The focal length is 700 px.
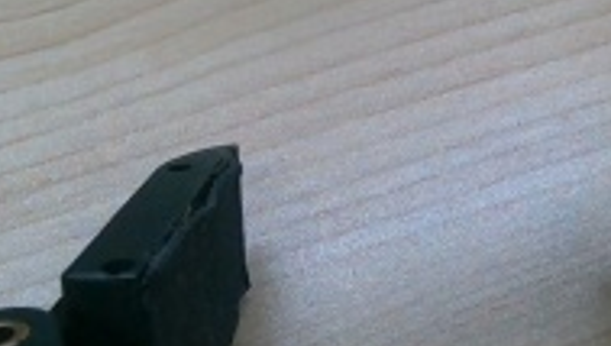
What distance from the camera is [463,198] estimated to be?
11.5cm

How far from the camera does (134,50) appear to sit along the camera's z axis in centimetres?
13.5

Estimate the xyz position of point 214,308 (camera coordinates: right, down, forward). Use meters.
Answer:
(-0.010, 0.016, 0.084)

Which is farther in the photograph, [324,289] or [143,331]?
[324,289]

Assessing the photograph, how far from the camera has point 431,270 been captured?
11.0 cm

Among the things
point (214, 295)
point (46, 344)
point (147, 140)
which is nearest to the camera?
point (46, 344)

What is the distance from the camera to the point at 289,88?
0.421ft

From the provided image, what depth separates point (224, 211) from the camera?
87 millimetres

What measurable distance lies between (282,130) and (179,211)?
1.96 inches

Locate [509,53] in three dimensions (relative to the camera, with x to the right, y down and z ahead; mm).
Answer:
(39, -23, 129)

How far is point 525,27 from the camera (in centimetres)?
13.2

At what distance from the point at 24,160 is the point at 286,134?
44 mm

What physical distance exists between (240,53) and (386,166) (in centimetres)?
3.6

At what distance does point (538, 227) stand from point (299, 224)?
0.039 m

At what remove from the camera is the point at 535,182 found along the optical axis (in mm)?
116

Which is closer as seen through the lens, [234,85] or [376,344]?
[376,344]

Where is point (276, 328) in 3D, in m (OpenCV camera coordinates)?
(-0.004, 0.023, 0.107)

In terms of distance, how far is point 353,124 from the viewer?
0.124m

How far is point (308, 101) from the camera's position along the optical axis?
127 mm

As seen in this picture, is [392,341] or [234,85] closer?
[392,341]

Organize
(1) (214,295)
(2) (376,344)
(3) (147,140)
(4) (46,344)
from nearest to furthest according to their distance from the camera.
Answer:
(4) (46,344) < (1) (214,295) < (2) (376,344) < (3) (147,140)

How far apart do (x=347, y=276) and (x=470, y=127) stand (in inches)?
1.38
